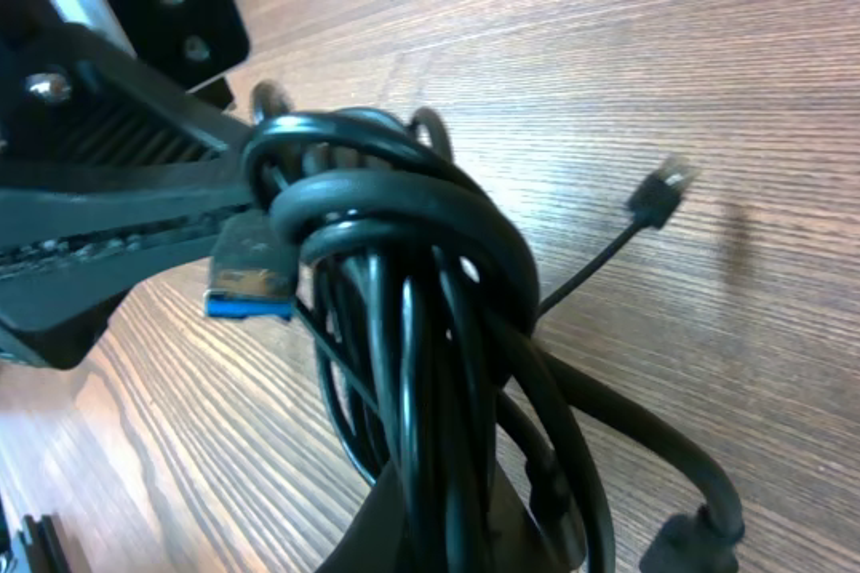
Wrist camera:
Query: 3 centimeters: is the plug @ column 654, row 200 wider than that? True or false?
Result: False
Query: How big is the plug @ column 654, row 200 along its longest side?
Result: Around 3.1 centimeters
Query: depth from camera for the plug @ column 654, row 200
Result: Around 20.1 centimeters
